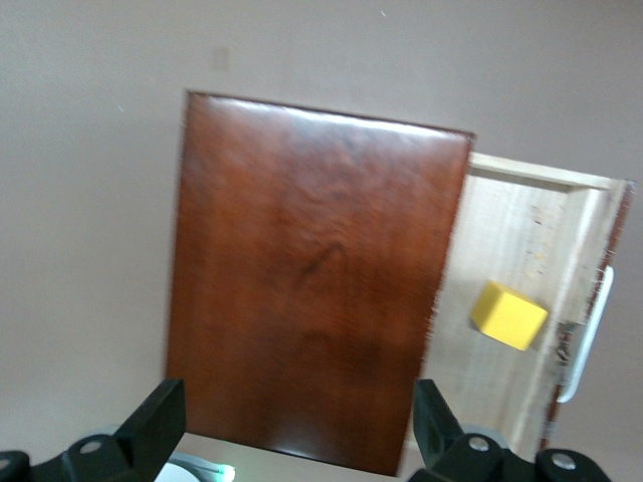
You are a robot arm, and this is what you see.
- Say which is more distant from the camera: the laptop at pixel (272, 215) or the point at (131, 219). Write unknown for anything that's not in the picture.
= unknown
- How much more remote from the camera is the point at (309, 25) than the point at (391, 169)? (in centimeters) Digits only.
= 18.0
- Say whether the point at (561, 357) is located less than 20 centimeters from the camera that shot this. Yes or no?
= No.
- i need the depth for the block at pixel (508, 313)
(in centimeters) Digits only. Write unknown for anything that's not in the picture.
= 39.3
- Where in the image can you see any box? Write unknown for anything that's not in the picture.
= (311, 292)
